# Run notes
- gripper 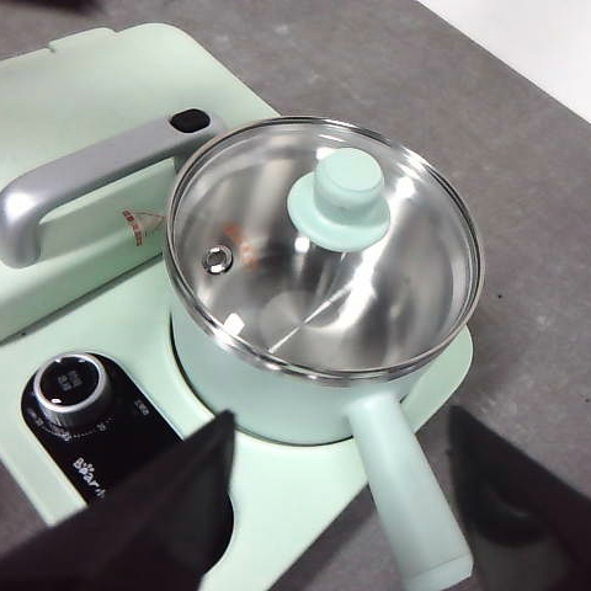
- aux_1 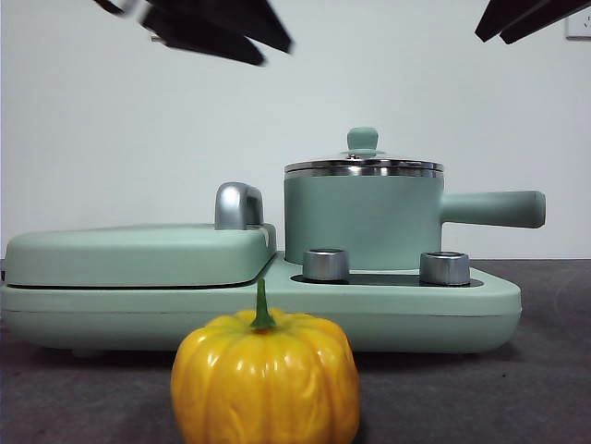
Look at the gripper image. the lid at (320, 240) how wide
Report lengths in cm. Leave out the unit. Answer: 15.5
